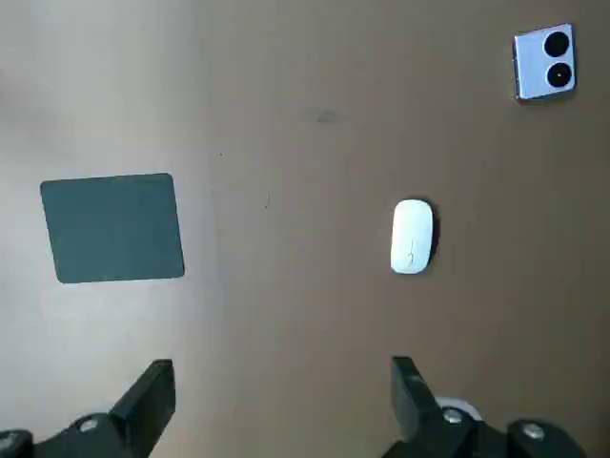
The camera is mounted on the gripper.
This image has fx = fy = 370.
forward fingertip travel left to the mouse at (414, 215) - 38.7 cm
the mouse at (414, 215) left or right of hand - right
